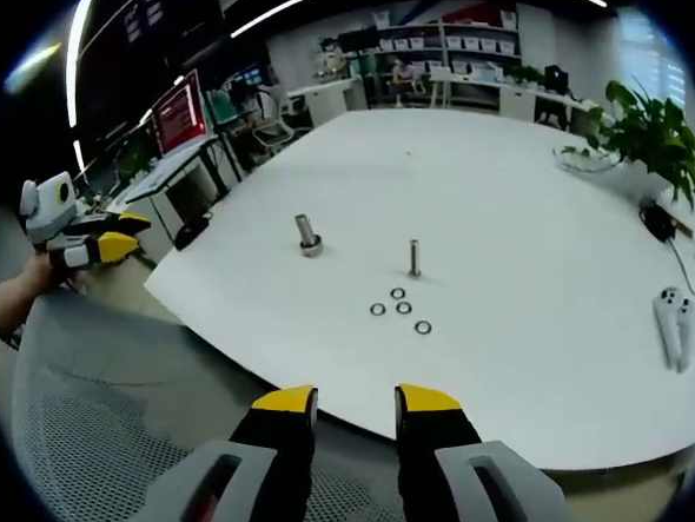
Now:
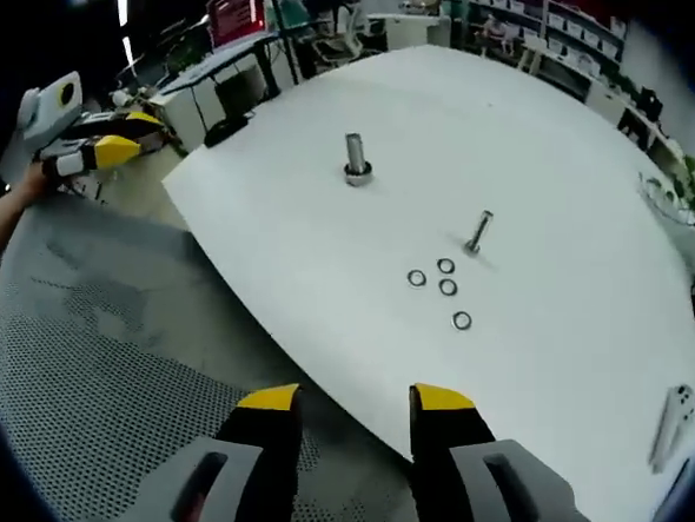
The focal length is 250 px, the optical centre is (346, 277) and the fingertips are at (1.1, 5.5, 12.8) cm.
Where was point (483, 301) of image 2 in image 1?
[436, 310]
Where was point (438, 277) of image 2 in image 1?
[394, 303]
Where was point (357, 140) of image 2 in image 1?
[305, 219]
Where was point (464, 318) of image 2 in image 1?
[424, 325]
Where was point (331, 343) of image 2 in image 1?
[322, 378]
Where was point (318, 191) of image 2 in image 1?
[280, 267]
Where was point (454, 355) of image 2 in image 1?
[424, 356]
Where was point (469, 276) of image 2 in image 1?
[419, 295]
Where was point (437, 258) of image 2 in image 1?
[390, 290]
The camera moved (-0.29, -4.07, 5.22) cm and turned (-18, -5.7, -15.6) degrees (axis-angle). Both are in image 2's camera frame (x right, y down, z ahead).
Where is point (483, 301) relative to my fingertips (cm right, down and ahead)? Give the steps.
Same point in image 1: (436, 310)
Lens distortion: significant, but it mostly cancels in the depth
With the camera's turn undone = (436, 310) rotated by (18, 5.7, 15.6) degrees = (462, 259)
Parallax in y = 259 - 301 = -42 px
Pixels from centre = 259 - 277 = -18 px
Depth = (focal length · move down - pixels from centre · move ahead) / parallax = (250 · (-4.07) - (-18) · 5.22) / (-42) = (-1017.5 - (-93.96)) / (-42) = -923.54 / (-42) = 22.0 cm
Right of the camera ≈ 13.5 cm
Down from the camera ≈ 2.3 cm
Offset = (right, down, depth) - fingertips = (13.5, 2.3, 22.0) - (1.1, 5.5, 12.8) = (12.4, -3.2, 9.2) cm
Is that point where the fingertips would close? no
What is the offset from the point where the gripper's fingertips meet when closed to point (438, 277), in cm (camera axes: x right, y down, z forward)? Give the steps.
Same point in image 1: (394, 303)
Lens distortion: small
With the camera's turn undone = (394, 303) rotated by (18, 5.7, 15.6) degrees = (423, 240)
Parallax in y = 240 - 277 = -37 px
Pixels from centre = 240 - 277 = -37 px
Depth = (focal length · move down - pixels from centre · move ahead) / parallax = (250 · (-4.07) - (-37) · 5.22) / (-37) = (-1017.5 - (-193.14)) / (-37) = -824.36 / (-37) = 22.3 cm
Right of the camera ≈ 8.7 cm
Down from the camera ≈ 0.0 cm
Offset = (right, down, depth) - fingertips = (8.7, 0.0, 22.3) - (1.1, 5.5, 12.8) = (7.6, -5.5, 9.5) cm
Is that point where the fingertips would close? no
